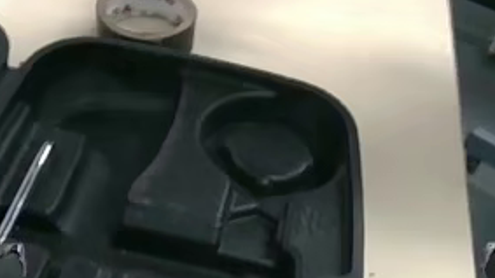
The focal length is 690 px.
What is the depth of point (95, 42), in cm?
29.3
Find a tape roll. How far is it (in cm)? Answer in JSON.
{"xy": [153, 13], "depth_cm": 34.3}
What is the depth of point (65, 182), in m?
0.262
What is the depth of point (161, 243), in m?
0.247
